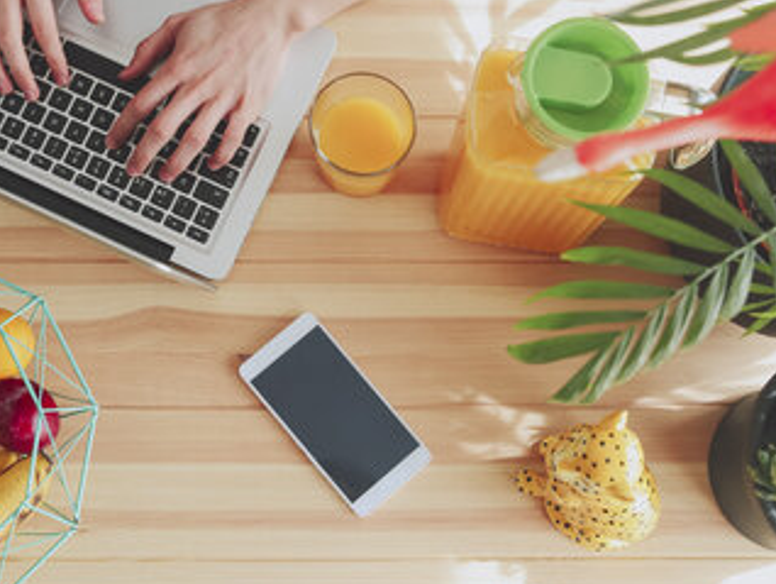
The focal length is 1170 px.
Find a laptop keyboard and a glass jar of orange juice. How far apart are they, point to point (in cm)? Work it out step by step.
Laptop keyboard: pixel (71, 133), depth ~ 93.5 cm
Glass jar of orange juice: pixel (535, 128), depth ~ 79.2 cm
Offset across the image ~ 33.6 cm
Depth offset = 93.5 - 79.2 = 14.3 cm
Distance = sqrt(offset across the image**2 + depth offset**2) = sqrt(33.6**2 + 14.3**2) = 36.5 cm
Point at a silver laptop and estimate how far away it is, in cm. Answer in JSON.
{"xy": [81, 111], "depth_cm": 94.0}
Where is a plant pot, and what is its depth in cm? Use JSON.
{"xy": [743, 455], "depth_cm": 84.7}
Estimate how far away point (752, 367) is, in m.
0.918
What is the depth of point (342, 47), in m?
0.976
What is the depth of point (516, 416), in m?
0.923
